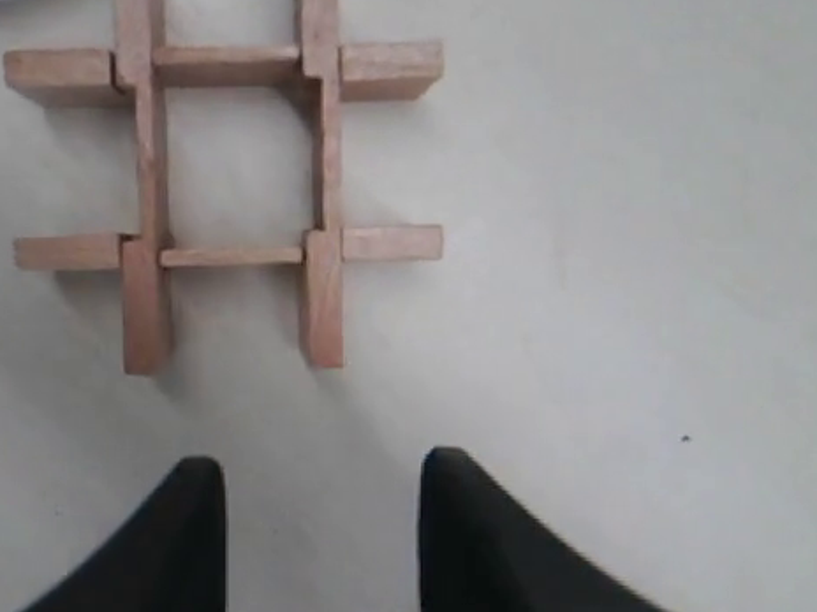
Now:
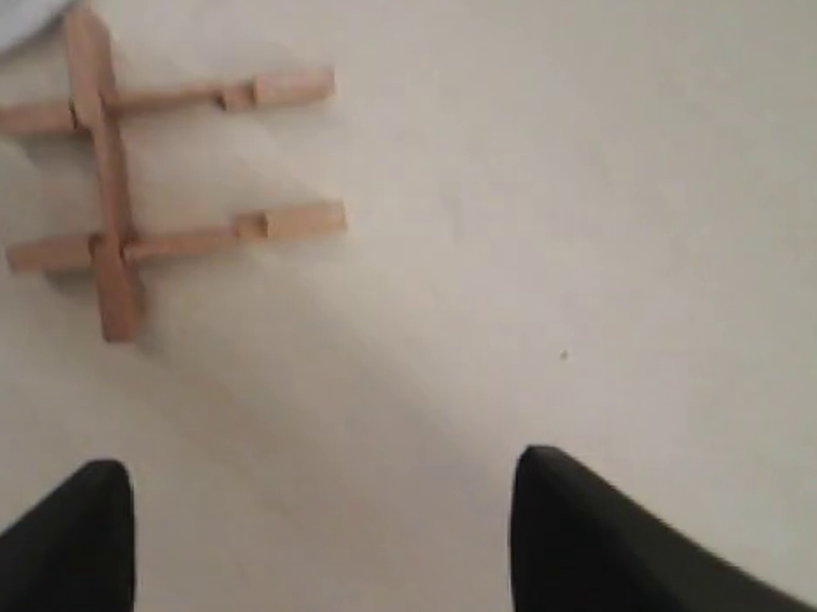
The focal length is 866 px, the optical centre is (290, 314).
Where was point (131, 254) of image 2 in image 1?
[168, 260]
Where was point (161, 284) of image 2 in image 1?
[194, 309]
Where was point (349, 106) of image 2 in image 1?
[450, 106]
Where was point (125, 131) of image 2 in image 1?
[171, 106]
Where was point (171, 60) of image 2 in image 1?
[236, 30]
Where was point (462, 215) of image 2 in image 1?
[579, 253]
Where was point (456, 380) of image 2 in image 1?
[558, 461]
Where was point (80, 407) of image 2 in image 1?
[77, 457]
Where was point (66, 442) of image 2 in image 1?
[54, 502]
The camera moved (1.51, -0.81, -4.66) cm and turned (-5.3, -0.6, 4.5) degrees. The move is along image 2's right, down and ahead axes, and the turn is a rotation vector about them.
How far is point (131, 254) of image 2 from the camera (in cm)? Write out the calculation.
In image 1: (168, 260)
Lens distortion: small
With the camera's turn undone = (168, 260) rotated by (5.3, 0.6, -4.5) degrees = (169, 189)
Shift in y = 189 - 254 = -65 px
Pixels from centre = 189 - 314 = -125 px
Depth = (focal length × move down - pixels from centre × move ahead) / shift = (866 × (-0.81) - (-125) × (-4.66)) / (-65) = (-701.46 - 582.5) / (-65) = -1283.96 / (-65) = 19.8 cm
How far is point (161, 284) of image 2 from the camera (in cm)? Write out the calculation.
In image 1: (194, 309)
Lens distortion: small
With the camera's turn undone = (194, 309) rotated by (5.3, 0.6, -4.5) degrees = (200, 236)
Shift in y = 236 - 284 = -48 px
Pixels from centre = 236 - 314 = -78 px
Depth = (focal length × move down - pixels from centre × move ahead) / shift = (866 × (-0.81) - (-78) × (-4.66)) / (-48) = (-701.46 - 363.48) / (-48) = -1064.94 / (-48) = 22.2 cm
